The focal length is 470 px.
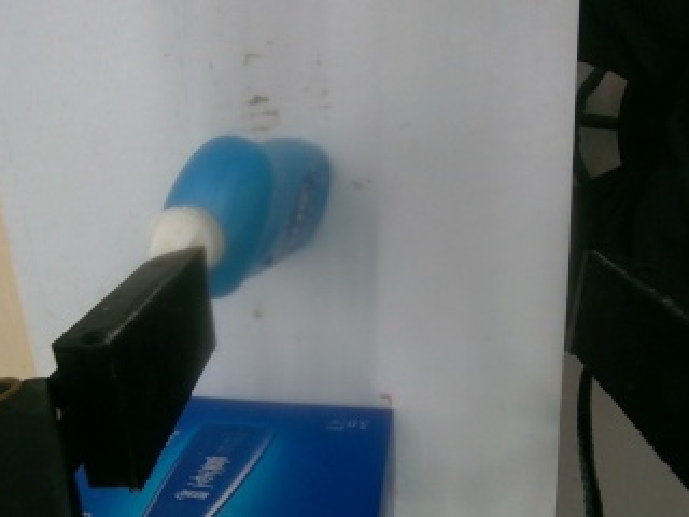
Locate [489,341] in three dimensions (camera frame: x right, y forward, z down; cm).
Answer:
(12.0, 38.7, 6.9)

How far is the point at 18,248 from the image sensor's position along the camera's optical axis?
0.45 meters

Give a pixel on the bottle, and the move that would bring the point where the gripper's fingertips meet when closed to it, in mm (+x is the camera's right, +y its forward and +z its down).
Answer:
[257, 210], offset (-53, 117, -31)

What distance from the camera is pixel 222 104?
0.38 meters

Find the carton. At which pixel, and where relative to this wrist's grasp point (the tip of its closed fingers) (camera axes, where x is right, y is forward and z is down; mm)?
(257, 457), offset (-76, 241, 144)

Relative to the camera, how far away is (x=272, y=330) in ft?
1.37

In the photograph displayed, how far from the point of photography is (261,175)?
233mm

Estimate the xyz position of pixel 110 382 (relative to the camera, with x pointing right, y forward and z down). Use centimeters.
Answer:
(-3.5, 6.9, 1.8)

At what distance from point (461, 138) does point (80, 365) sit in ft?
1.09

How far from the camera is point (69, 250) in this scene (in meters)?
0.44

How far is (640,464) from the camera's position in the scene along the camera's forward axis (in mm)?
1084

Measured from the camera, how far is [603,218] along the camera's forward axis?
1.646 ft

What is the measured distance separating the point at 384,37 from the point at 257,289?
0.750ft

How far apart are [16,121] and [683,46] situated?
0.61 m

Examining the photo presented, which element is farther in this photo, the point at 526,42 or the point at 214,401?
the point at 214,401

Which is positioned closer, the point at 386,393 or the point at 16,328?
the point at 386,393

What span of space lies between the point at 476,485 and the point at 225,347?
0.856 ft

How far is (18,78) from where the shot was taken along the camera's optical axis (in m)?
0.41

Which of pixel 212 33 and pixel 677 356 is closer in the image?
pixel 677 356
